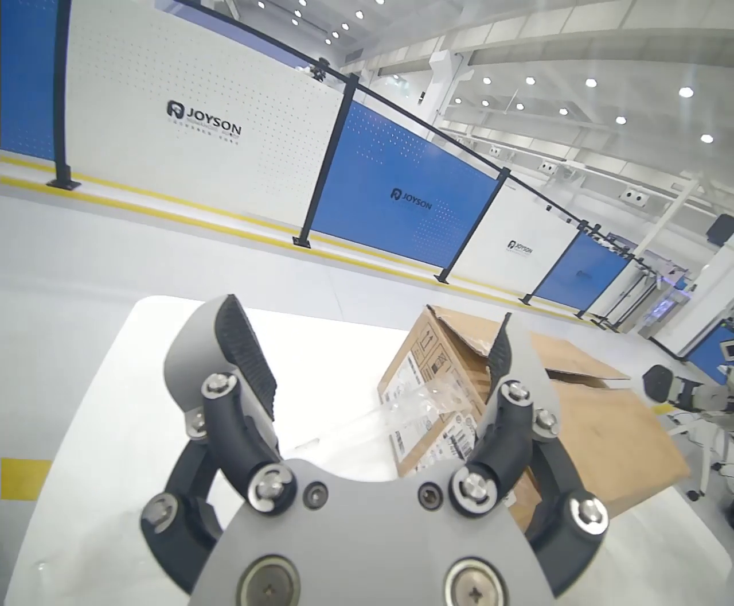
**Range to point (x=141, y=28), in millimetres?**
I'd estimate 1214 millimetres.

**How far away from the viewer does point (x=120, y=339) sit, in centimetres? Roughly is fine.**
Roughly 31 centimetres from the viewpoint.

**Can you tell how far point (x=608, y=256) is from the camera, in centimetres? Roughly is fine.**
Point (x=608, y=256) sits about 338 centimetres away.

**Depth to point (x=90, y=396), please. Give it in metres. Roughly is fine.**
It's 0.26 metres away.

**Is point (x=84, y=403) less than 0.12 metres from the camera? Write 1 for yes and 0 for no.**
0

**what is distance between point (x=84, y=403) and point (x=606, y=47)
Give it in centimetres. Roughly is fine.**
Just about 1023 centimetres.

